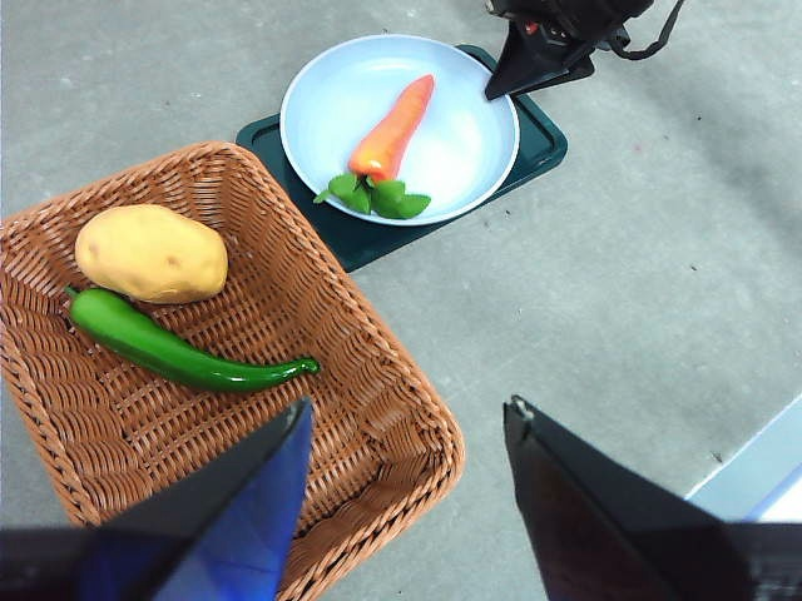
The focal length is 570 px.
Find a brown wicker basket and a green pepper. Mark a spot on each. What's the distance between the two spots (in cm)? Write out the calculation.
Brown wicker basket: at (118, 432), depth: about 34.8 cm
Green pepper: at (102, 313), depth: about 35.9 cm
Offset in the image plane: about 7.4 cm
Depth offset = 35.9 - 34.8 = 1.1 cm
Straight-line distance = sqrt(offset in the image plane^2 + depth offset^2) = sqrt(7.4^2 + 1.1^2) = 7.5 cm
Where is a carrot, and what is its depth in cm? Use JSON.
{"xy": [377, 157], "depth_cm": 43.7}
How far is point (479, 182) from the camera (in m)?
0.49
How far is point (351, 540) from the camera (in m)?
0.30
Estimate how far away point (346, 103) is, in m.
0.53
